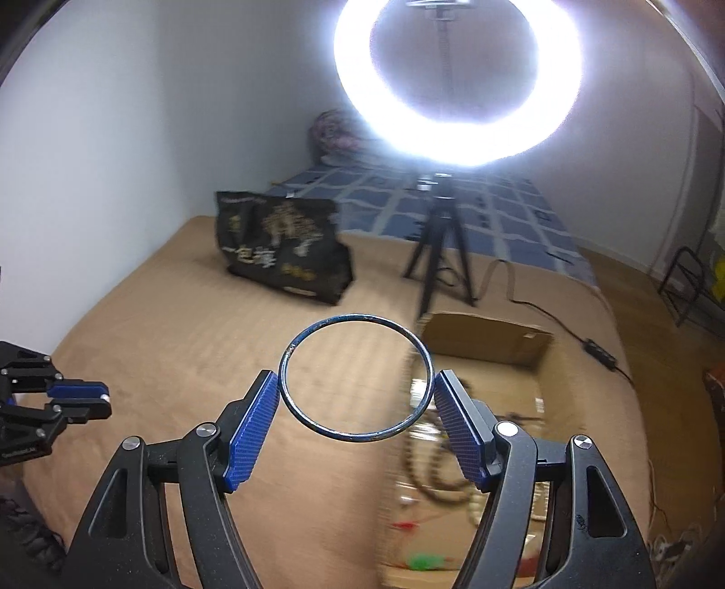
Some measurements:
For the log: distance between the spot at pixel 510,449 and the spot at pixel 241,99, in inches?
approximately 37.0 in

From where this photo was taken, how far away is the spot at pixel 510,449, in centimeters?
approximately 6.3 cm

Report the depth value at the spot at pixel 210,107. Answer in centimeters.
approximately 53.4 cm

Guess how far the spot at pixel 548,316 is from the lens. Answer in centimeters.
approximately 37.4 cm

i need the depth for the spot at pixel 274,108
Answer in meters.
approximately 0.768 m

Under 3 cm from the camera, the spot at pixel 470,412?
no

